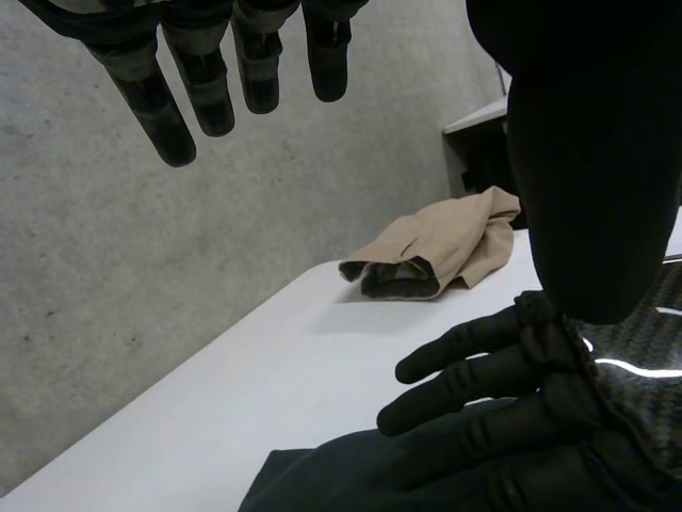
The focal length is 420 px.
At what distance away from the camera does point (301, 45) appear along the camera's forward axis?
3.391 ft

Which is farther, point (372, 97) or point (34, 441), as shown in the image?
point (372, 97)

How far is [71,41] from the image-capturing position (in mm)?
611

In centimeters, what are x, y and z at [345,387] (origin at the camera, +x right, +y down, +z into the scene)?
(0.4, 13.4, 43.9)

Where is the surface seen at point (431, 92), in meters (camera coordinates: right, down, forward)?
(0.350, -0.659, 1.642)

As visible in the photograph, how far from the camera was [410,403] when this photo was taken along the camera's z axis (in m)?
0.204

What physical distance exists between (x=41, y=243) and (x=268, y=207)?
421 mm

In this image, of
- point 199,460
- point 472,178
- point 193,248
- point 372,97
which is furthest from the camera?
point 472,178

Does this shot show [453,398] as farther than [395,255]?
No

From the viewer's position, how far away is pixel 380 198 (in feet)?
4.094

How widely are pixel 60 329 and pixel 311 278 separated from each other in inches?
17.65

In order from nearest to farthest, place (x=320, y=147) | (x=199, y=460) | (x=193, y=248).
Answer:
1. (x=199, y=460)
2. (x=193, y=248)
3. (x=320, y=147)

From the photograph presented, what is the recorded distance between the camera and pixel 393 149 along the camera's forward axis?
1.343 meters

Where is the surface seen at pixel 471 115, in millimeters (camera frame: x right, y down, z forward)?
(582, -646, 1872)

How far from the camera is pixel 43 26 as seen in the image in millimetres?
584

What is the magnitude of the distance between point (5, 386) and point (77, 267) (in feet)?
0.551

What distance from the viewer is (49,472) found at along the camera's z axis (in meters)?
0.503

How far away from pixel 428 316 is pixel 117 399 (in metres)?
0.461

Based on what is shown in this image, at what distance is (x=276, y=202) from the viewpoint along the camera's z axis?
904 millimetres

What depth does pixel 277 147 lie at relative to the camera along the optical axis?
3.039 feet

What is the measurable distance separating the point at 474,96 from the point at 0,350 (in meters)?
2.117

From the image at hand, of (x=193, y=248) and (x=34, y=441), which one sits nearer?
(x=34, y=441)

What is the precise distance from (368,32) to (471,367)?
1345 millimetres
